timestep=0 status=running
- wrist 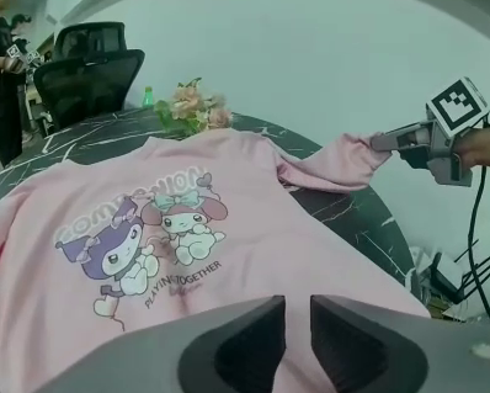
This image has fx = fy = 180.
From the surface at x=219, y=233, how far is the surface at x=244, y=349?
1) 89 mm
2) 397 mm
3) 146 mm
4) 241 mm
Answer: 3
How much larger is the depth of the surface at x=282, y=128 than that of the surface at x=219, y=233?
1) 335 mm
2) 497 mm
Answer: 1
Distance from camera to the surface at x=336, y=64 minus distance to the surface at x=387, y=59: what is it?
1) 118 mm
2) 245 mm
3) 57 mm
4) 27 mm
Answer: 1
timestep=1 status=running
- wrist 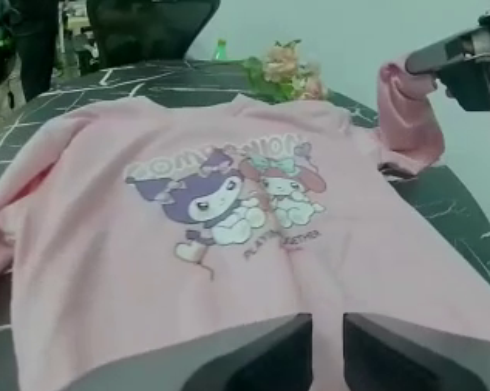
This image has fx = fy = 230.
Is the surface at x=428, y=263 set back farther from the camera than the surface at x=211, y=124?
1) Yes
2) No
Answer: 2
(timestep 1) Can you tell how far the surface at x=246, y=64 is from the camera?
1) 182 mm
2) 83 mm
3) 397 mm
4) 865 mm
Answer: 3
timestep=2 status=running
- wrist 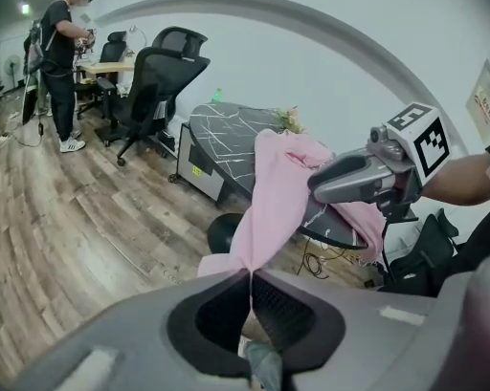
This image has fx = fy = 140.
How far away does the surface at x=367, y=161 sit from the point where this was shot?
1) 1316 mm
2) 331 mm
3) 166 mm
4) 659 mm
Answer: 3
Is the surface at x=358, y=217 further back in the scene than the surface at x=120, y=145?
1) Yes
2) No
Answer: 2
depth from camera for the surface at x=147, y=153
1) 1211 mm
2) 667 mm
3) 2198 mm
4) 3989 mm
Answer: 1
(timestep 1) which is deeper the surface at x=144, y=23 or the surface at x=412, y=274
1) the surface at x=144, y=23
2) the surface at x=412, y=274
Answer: 1
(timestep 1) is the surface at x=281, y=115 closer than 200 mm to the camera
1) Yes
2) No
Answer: 2
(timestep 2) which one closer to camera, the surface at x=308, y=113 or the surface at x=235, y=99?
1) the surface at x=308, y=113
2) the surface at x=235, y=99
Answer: 1
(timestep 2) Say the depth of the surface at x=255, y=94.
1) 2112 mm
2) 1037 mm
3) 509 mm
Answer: 2
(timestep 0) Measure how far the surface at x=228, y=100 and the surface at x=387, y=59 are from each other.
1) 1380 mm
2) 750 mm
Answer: 2
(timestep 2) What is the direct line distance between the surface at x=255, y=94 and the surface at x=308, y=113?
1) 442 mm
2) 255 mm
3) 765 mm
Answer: 1
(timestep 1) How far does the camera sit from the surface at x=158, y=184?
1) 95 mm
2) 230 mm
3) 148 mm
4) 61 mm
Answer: 2
